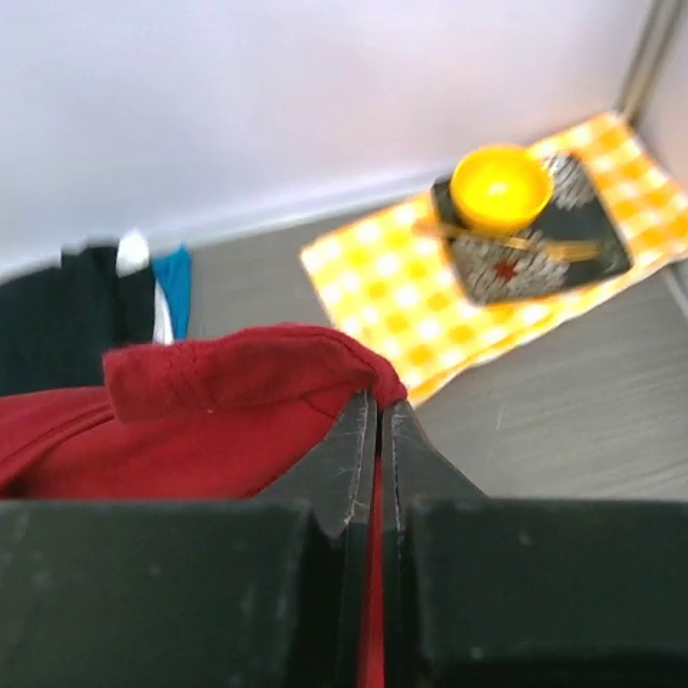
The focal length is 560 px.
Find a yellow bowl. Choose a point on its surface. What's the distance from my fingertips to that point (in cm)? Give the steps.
Where the fingertips would meet: pixel (378, 411), depth ~ 14.9 cm
Yellow bowl: pixel (499, 185), depth ~ 65.4 cm
Ahead = object depth - fingertip depth = 65.4 - 14.9 = 50.5 cm
Right of the fingertips ~ 13.2 cm
Down from the fingertips ~ -20.2 cm
Distance = sqrt(ahead**2 + right**2 + down**2) = sqrt(50.5**2 + 13.2**2 + (-20.2)**2) = 56.0 cm
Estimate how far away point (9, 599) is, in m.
0.030
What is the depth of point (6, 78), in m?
0.507
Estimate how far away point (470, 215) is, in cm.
62.7
